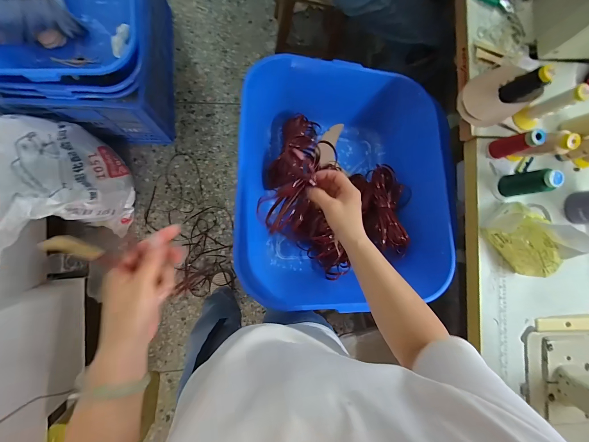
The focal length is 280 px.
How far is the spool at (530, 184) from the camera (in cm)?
57.9
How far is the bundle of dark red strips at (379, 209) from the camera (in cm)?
73.7
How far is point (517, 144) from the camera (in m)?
0.56
